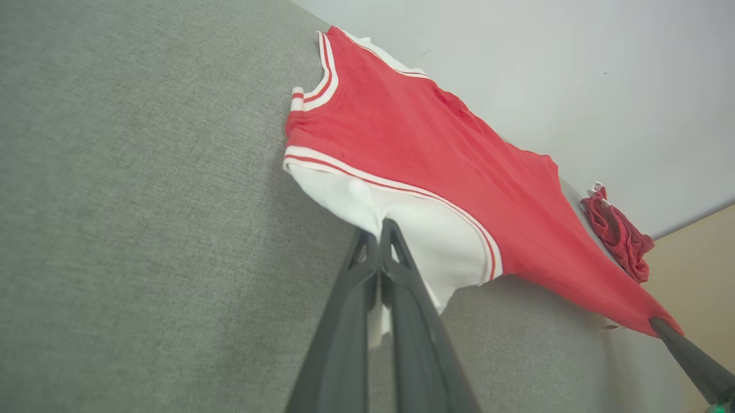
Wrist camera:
**Of the point at 337,135 and the point at 290,156, which is a longer way from the camera? Use a full sentence.**
Between the point at 337,135 and the point at 290,156, the greater distance from the camera belongs to the point at 337,135.

**Under 50 centimetres from the camera, the point at 576,343?**
yep

**Let me know whether the point at 479,359 is farther from the camera than 26 centimetres.**
nope

**Could you estimate how much farther the point at 560,54 is from the camera than the point at 60,266? Report lengths in centimeters. Use a full sentence.**
The offset in depth of the point at 560,54 relative to the point at 60,266 is 48.3 centimetres.

**Could you check if the point at 603,369 is closer to the camera than 20 centimetres?**
nope

